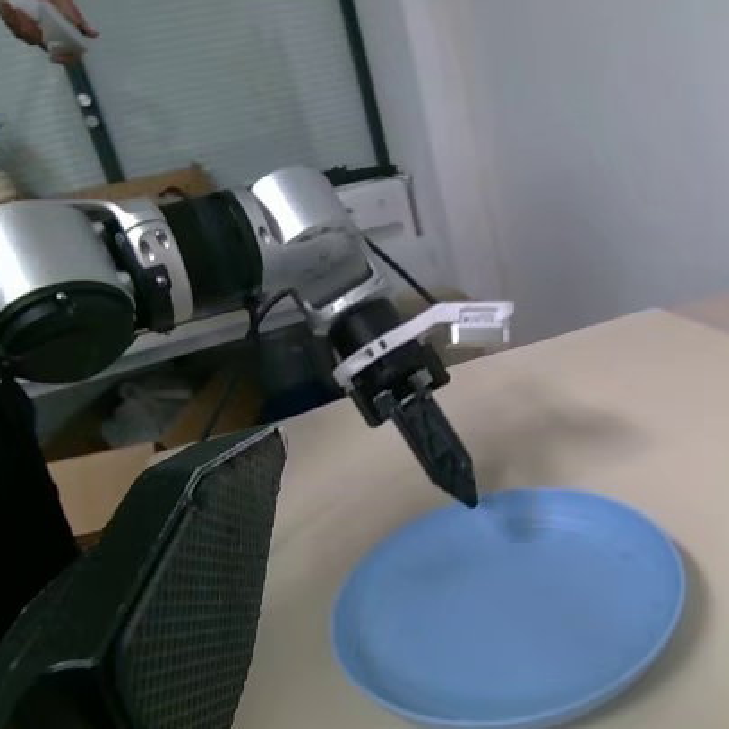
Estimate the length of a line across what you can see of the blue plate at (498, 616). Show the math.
Actual span: about 17.9 cm
Edges: (336, 657), (682, 570)
Span in pixels = sqrt((682 - 336)^2 + (657 - 570)^2) = 357 px
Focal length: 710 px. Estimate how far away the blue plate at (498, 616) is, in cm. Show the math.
Distance from the camera = focal length * actual span / span in pixels = 710 * 17.9 / 357 = 35.6 cm
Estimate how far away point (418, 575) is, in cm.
42.2
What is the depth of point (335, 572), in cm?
46.0
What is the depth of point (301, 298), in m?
0.44
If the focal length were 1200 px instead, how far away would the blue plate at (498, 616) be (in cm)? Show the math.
Distance from the camera = focal length * actual span / span in pixels = 1200 * 17.9 / 357 = 60.2 cm
